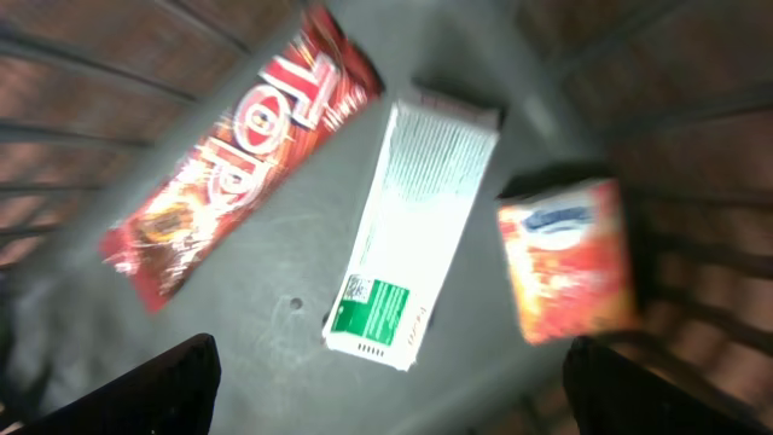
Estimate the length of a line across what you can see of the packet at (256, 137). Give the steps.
Physical span ~ 17.8 cm
Edge pixels: (119, 271), (352, 45)
Span in pixels = sqrt((352 - 119)**2 + (271 - 45)**2) = 325 px
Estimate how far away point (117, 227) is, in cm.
21.4
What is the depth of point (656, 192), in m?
0.173
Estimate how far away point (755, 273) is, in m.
0.146
